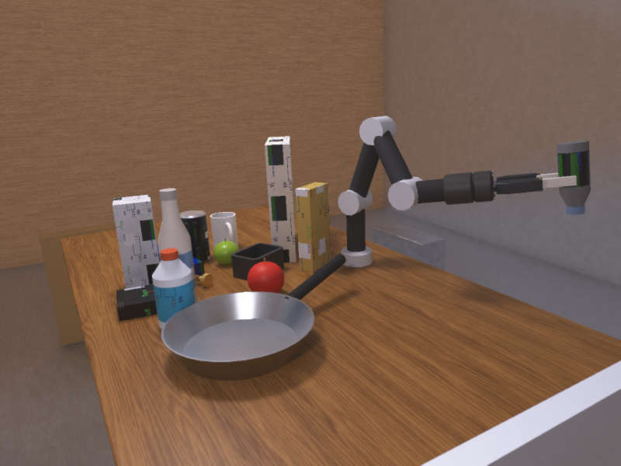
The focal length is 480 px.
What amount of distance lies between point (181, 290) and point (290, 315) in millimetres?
194

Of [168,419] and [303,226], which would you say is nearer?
[168,419]

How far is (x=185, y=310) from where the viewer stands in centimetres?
82.3

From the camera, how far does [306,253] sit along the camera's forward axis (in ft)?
3.548

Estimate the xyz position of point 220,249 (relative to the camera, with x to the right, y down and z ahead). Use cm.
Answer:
(-21.2, 3.9, 113.2)

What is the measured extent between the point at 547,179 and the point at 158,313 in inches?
27.61

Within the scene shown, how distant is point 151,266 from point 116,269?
21.9 centimetres

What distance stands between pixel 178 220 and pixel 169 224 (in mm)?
18

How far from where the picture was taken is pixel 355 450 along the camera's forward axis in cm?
54.3

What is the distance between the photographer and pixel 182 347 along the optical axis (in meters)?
0.774

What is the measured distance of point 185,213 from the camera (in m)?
1.163

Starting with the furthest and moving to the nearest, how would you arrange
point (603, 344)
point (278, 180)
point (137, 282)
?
point (278, 180) → point (137, 282) → point (603, 344)

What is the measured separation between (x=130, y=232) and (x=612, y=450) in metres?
0.864

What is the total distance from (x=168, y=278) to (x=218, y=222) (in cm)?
42.2

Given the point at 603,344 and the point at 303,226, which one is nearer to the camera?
the point at 603,344

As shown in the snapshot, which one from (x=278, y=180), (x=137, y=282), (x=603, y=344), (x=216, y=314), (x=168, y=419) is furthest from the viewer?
(x=278, y=180)

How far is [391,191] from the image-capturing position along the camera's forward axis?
0.916m

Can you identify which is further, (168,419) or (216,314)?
(216,314)

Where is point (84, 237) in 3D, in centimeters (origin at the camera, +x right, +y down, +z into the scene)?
(-68.5, 1.3, 145.9)

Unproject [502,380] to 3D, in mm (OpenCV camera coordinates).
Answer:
(262, 202, 658)

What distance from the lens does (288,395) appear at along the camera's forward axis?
648mm

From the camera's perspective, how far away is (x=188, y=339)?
79.9cm

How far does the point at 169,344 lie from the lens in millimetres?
730
